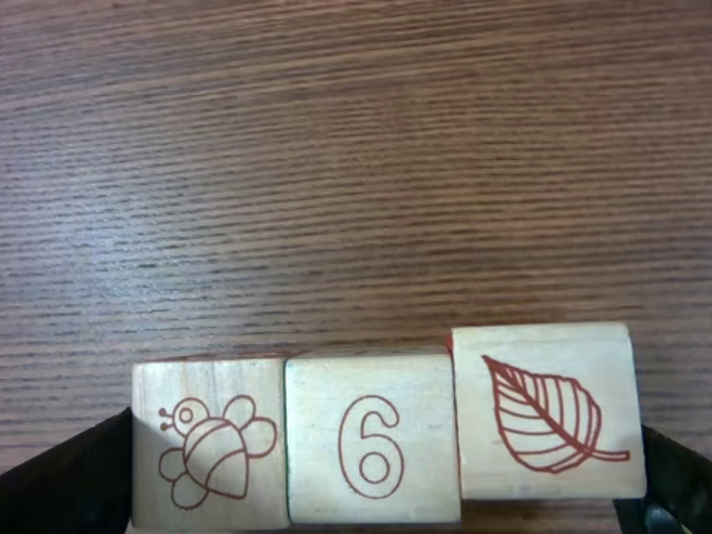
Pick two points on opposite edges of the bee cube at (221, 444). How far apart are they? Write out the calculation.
Physical size ≈ 2.7 cm
Edge pixels: (134, 444), (284, 444)
Size in the image = 284 − 134 = 150 px
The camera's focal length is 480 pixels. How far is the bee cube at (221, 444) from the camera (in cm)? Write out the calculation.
Depth = focal length × physical size ÷ size in the image = 480 × 2.7 ÷ 150 = 8.6 cm
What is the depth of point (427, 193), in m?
0.12
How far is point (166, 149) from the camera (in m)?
0.13
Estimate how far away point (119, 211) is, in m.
0.13
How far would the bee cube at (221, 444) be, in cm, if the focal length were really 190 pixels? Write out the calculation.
Depth = focal length × physical size ÷ size in the image = 190 × 2.7 ÷ 150 = 3.4 cm
